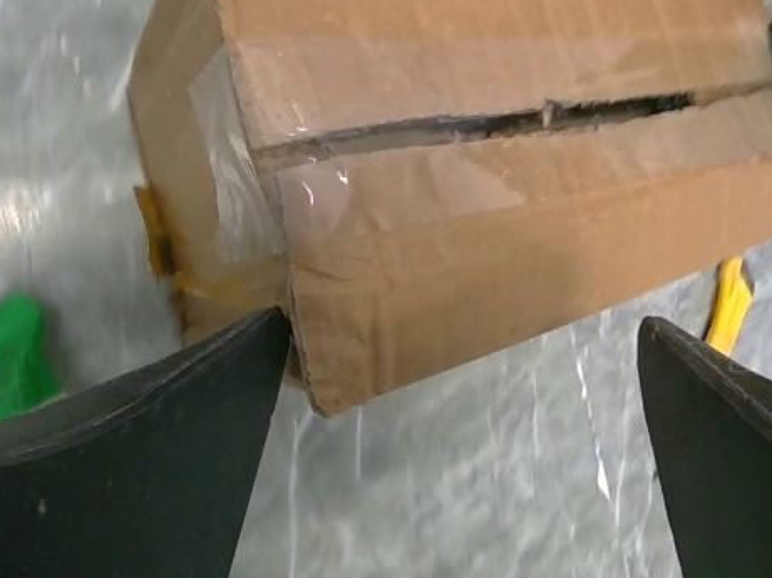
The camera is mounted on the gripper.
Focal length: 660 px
Because of the yellow box cutter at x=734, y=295, which side of the frame is the safe lane, left or right? Answer: Left
Which side of the yellow box cutter would you tap to send it toward the middle of the picture, right or left? Answer: Right
